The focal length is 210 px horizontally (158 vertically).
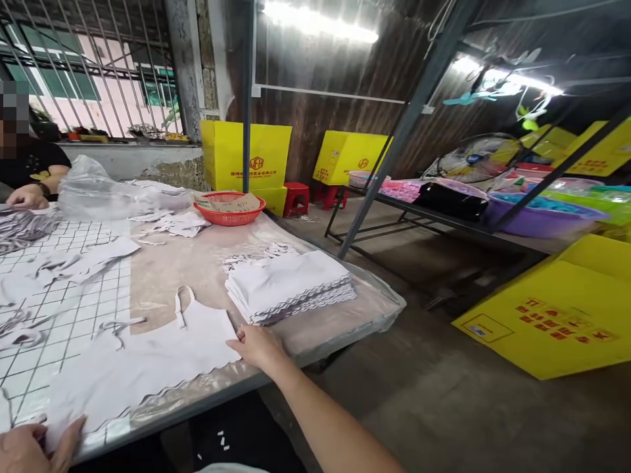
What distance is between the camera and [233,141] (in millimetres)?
1530

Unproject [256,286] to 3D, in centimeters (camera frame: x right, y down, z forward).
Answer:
(-13.7, 15.6, 46.9)

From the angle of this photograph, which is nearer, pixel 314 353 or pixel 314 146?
pixel 314 353

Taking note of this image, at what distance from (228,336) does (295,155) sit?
2.454 metres

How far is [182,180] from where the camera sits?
1.833 m

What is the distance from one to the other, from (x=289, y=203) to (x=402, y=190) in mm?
1092

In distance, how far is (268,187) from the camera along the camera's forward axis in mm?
1946

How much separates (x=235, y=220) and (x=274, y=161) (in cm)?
127.4

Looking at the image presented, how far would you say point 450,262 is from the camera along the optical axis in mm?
2151

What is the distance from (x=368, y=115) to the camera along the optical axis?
2646 millimetres

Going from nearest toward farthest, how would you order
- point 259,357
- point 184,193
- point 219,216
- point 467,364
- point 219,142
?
point 259,357, point 219,216, point 184,193, point 467,364, point 219,142

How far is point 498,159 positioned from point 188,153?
2.590 metres

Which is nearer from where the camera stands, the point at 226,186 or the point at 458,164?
the point at 226,186

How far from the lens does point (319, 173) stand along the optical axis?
2576 mm

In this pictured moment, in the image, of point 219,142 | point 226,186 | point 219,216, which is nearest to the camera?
point 219,216

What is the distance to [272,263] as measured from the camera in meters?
0.547

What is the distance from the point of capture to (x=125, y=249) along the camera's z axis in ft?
1.837

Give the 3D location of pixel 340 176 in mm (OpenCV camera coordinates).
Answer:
(247, -899, 2490)

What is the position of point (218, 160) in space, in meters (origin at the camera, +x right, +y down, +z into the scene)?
(-0.781, -0.820, 1.561)

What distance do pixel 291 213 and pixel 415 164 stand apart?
285.5cm

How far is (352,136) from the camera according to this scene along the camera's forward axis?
233.2 cm

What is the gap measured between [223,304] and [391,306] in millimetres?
426

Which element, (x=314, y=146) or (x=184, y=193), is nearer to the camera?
(x=184, y=193)
